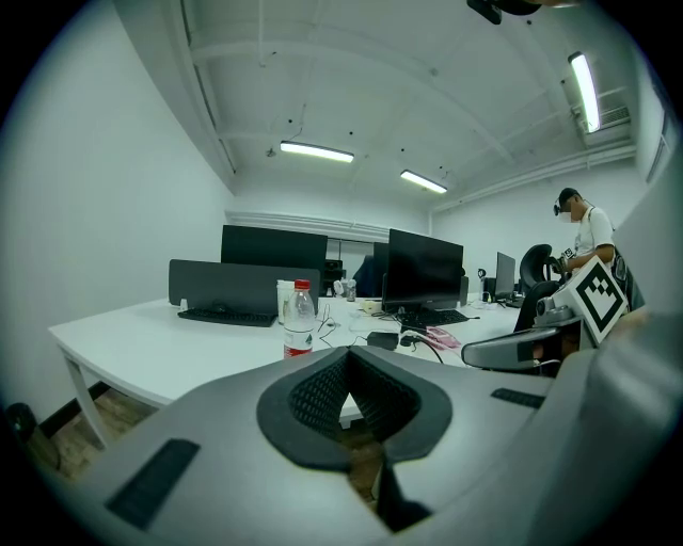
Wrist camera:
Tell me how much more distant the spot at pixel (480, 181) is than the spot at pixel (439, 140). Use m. approx. 0.59 metres
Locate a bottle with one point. (300, 320)
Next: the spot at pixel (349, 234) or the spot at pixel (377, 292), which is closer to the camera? the spot at pixel (377, 292)
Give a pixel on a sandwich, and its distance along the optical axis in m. The camera can't see the sandwich from here.
